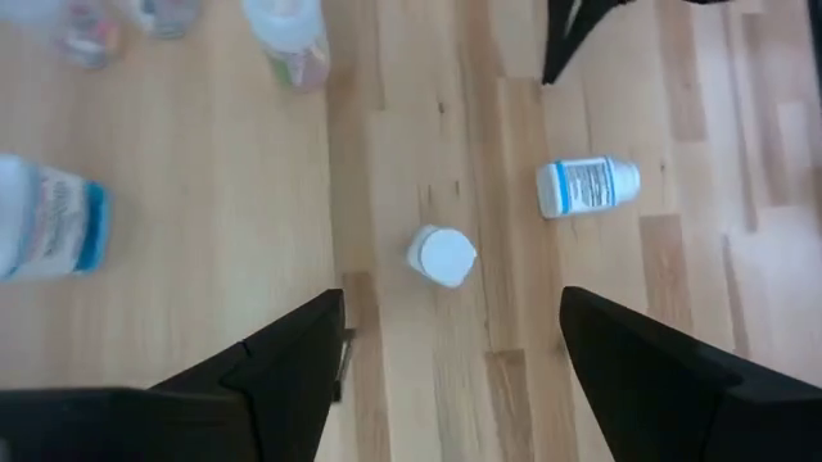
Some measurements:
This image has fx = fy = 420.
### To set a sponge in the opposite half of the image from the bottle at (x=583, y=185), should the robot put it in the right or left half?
left

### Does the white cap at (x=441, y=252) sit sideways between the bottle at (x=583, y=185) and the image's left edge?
yes

